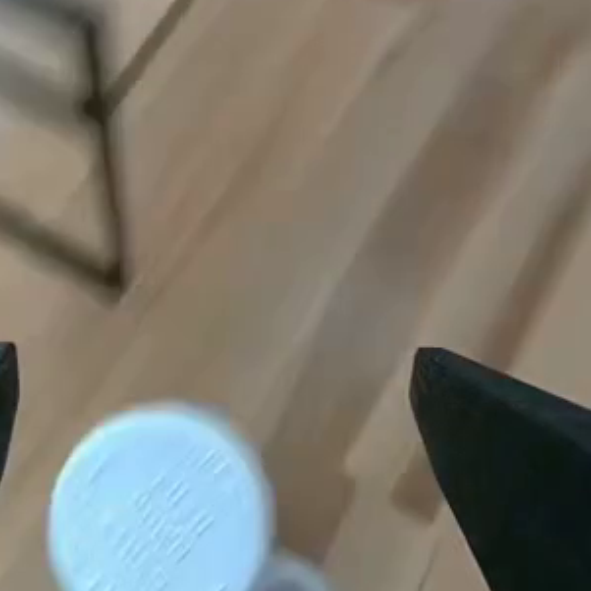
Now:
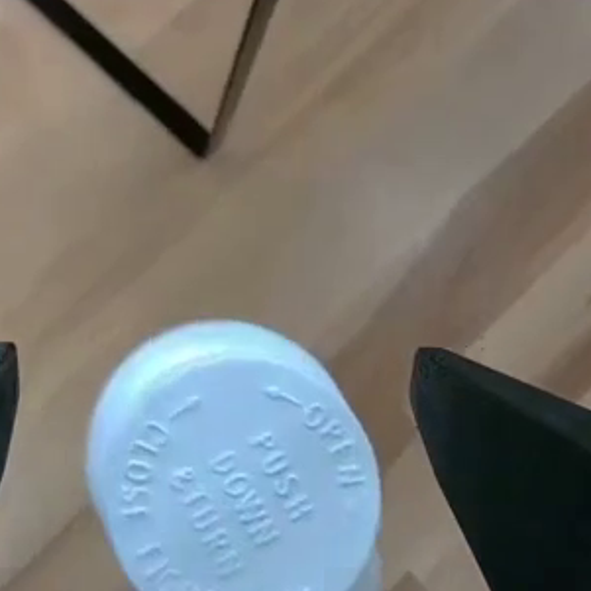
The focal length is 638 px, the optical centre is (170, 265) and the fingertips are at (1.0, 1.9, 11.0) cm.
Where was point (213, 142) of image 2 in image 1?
[123, 286]
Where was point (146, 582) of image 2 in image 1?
out of view
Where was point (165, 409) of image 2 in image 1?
[92, 466]
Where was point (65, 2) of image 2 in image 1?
out of view
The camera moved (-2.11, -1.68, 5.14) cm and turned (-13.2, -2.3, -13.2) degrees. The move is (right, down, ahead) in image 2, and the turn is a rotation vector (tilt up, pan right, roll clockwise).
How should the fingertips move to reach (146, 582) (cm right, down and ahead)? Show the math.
In image 1: out of view, so can't triangulate
Estimated depth ≈ 11.7 cm
Right of the camera = (x − centre x) × depth ÷ focal length = (146 − 170) × 11.7 ÷ 638 = -0.4 cm
Down from the camera = (y − centre y) × depth ÷ focal length = (582 − 265) × 11.7 ÷ 638 = 5.8 cm
Offset = (right, down, depth) − fingertips = (-0.4, 5.8, 11.7) − (1.0, 1.9, 11.0) = (-1.4, 3.9, 0.7) cm
Between the fingers? no
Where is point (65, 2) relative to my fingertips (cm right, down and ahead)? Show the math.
In image 1: out of view, so can't triangulate
Estimated depth ≈ 28.0 cm
Right of the camera = (x − centre x) × depth ÷ focal length = (65 − 170) × 28.0 ÷ 638 = -4.6 cm
Down from the camera = (y − centre y) × depth ÷ focal length = (2 − 265) × 28.0 ÷ 638 = -11.5 cm
Offset = (right, down, depth) − fingertips = (-4.6, -11.5, 28.0) − (1.0, 1.9, 11.0) = (-5.6, -13.4, 17.0) cm
Between the fingers? no
